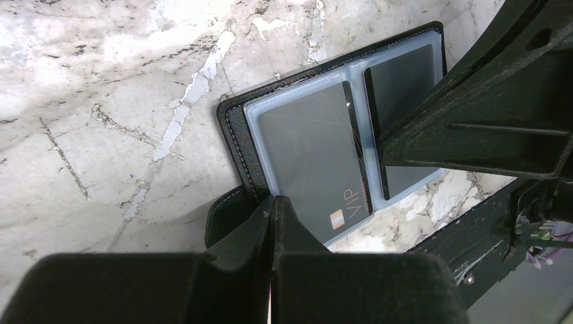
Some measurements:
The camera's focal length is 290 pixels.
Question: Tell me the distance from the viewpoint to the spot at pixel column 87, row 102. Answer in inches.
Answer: Around 4.2 inches.

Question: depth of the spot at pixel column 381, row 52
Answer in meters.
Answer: Around 0.162 meters.

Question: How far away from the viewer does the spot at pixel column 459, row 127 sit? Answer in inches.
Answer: Around 5.6 inches.

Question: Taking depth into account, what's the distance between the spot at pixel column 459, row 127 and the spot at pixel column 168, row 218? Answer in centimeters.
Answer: Around 14.4 centimeters.

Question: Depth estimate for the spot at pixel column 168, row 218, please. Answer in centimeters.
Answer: Around 13.1 centimeters.

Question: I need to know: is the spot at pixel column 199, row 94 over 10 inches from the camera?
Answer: No.

